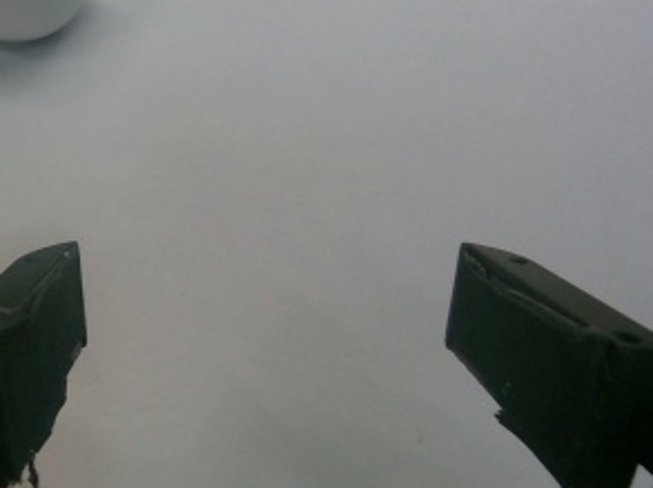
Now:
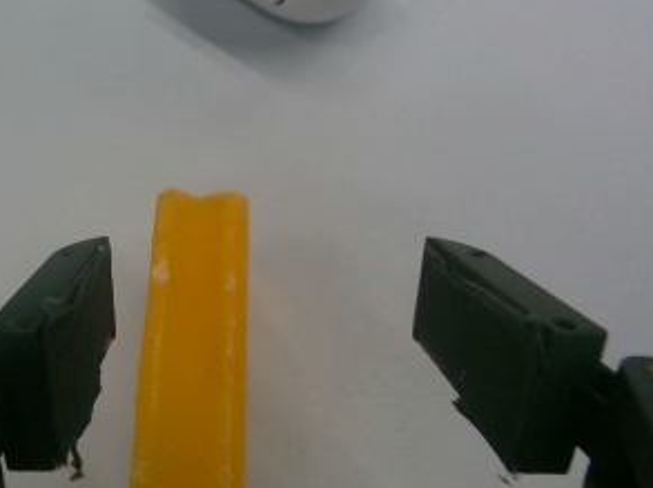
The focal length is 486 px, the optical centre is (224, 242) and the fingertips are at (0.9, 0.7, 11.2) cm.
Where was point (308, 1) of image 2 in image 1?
[11, 18]
